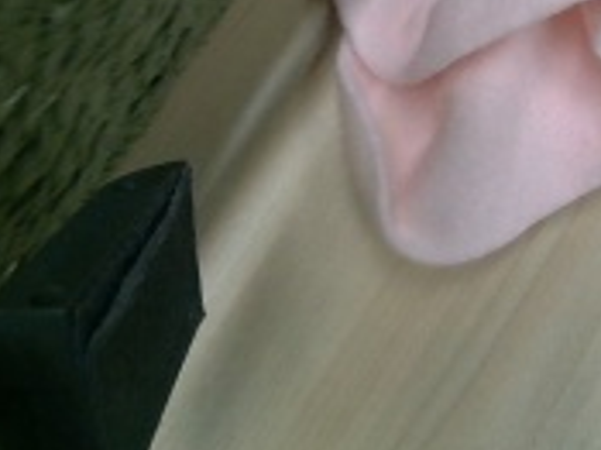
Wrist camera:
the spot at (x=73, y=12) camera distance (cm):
10.5
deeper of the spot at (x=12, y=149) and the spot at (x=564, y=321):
spot at (x=564, y=321)
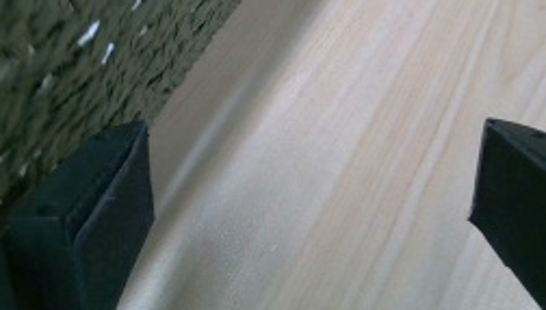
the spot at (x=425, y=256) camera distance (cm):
15.2
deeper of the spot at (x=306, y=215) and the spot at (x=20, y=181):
spot at (x=306, y=215)
